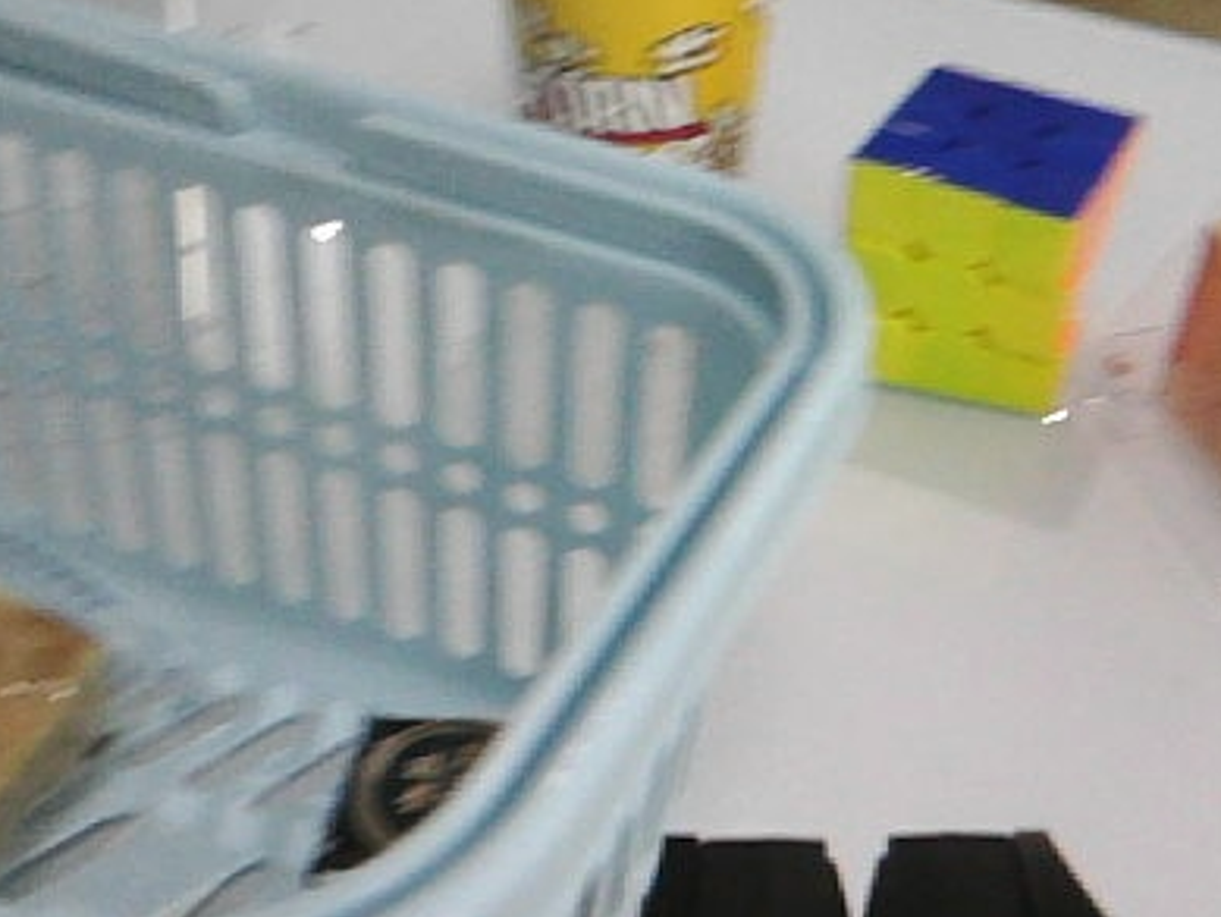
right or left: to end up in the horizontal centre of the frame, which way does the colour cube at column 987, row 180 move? Left.
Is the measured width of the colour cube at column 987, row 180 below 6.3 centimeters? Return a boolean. False
